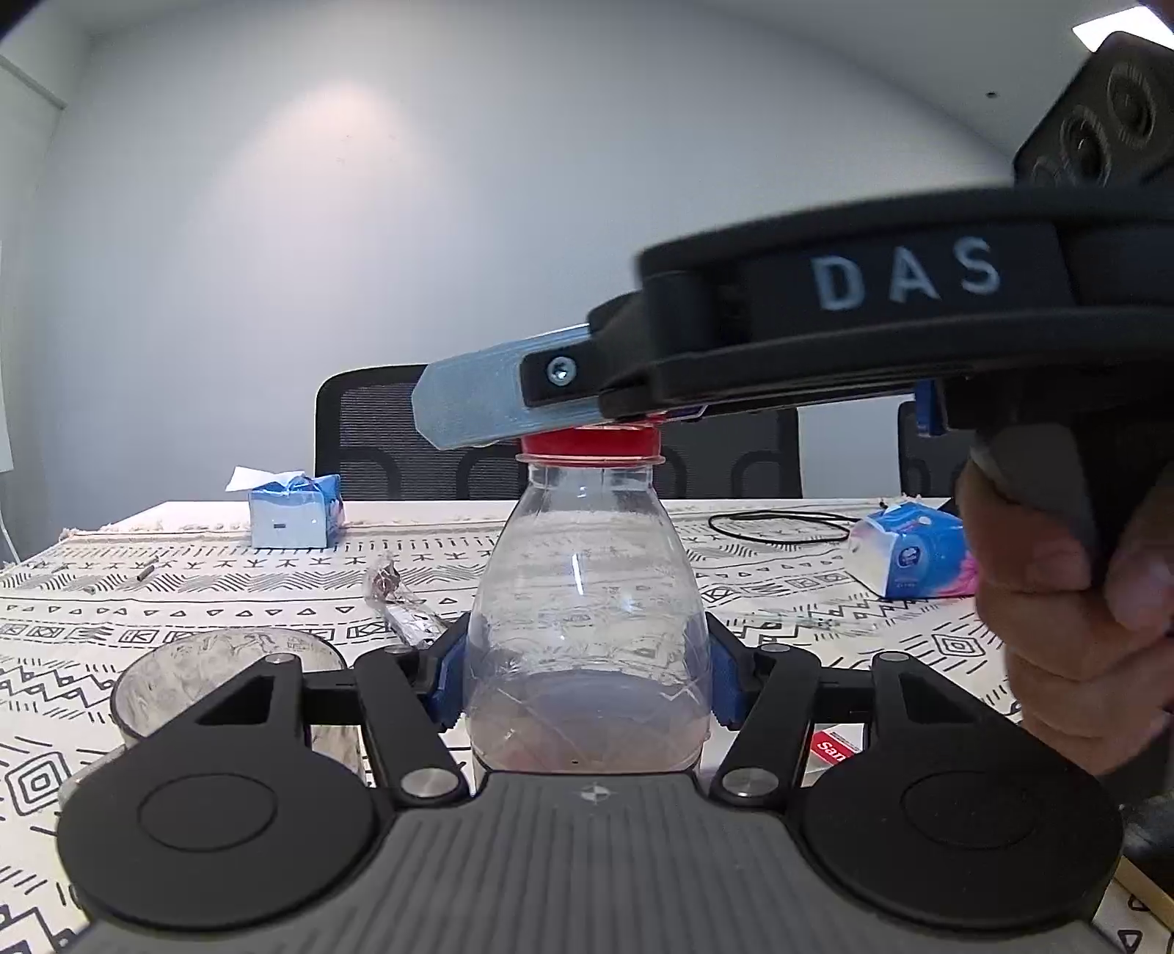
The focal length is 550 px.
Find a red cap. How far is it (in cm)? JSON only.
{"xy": [587, 442], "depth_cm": 10.5}
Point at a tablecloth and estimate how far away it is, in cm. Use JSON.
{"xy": [183, 587], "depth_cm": 41.6}
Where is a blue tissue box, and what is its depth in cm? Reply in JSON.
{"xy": [293, 514], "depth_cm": 57.4}
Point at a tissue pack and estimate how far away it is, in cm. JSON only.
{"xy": [916, 551], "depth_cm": 46.0}
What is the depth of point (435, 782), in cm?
6.3
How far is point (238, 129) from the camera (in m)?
1.313
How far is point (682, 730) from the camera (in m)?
0.108
